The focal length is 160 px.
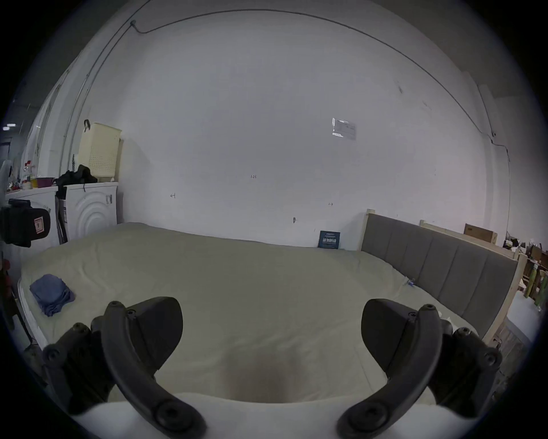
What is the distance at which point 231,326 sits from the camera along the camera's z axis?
367mm

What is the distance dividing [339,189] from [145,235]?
57.64 inches

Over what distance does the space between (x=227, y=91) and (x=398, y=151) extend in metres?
1.623

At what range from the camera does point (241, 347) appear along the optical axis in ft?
0.999

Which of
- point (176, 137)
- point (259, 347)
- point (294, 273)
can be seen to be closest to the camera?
point (259, 347)

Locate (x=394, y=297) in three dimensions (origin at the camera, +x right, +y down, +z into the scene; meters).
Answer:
(0.494, 0.319, 0.495)

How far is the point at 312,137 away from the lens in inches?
44.19

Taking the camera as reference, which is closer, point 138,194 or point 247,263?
point 247,263

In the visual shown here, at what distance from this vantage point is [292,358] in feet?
0.940

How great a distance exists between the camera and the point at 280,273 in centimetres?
72.0

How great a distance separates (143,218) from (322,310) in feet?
4.967

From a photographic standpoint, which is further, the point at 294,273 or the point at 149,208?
the point at 149,208

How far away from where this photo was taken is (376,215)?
1.066m

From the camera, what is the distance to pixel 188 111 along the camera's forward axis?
40.06 inches

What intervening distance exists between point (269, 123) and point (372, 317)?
1285mm

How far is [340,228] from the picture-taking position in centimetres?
125.3

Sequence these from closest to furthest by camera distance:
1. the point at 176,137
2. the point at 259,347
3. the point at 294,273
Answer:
the point at 259,347 → the point at 294,273 → the point at 176,137

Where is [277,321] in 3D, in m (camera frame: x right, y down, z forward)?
(0.009, 0.295, 0.411)

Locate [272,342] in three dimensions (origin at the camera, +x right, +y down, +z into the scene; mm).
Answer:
(-5, 307, 333)

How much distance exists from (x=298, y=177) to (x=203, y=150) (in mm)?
755

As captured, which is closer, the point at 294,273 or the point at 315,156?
the point at 294,273

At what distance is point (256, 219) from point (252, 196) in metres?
0.174

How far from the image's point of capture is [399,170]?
119.9 cm
